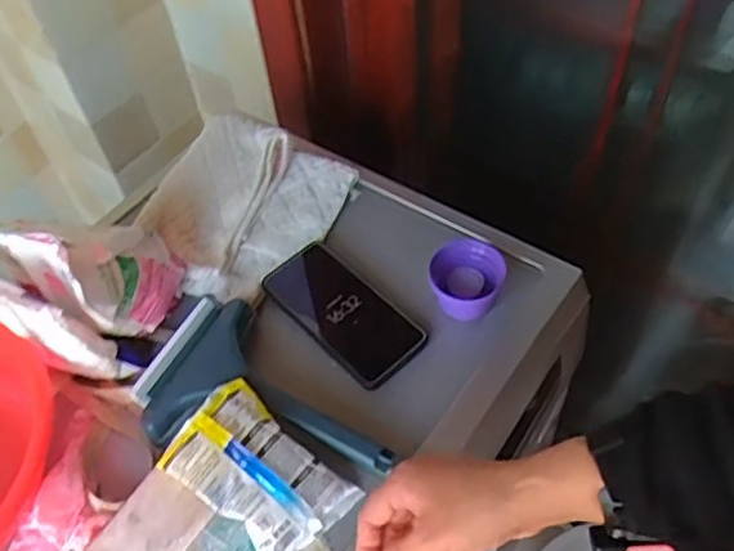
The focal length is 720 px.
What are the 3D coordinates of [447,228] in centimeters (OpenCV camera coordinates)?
(8.6, -5.0, 76.1)

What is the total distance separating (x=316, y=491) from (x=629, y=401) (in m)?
1.151

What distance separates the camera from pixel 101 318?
22.67 inches

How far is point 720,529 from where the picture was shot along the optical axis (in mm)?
389

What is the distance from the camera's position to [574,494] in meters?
0.411

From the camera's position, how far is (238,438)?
574 millimetres

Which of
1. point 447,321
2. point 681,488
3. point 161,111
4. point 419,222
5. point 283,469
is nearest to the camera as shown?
point 681,488

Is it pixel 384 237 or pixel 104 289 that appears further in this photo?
pixel 384 237

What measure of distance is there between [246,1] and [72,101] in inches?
11.41

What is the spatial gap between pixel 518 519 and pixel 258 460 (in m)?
0.227

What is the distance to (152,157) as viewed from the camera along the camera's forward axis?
1.113 meters

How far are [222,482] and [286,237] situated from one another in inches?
10.64

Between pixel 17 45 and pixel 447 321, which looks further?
pixel 17 45

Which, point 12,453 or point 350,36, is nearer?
point 12,453

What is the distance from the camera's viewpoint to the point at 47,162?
1226 millimetres

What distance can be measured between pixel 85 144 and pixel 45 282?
0.514 metres

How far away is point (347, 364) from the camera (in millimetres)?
660

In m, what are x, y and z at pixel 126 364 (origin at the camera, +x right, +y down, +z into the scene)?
(-0.219, 0.082, 0.655)

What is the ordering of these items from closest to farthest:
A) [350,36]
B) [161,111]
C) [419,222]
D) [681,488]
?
[681,488] < [419,222] < [350,36] < [161,111]

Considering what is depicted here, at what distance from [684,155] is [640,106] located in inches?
6.08

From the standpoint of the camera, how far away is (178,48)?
1037 mm

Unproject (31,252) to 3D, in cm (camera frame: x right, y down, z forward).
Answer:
(-26.8, -1.8, 57.3)

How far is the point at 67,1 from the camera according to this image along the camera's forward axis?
886 mm
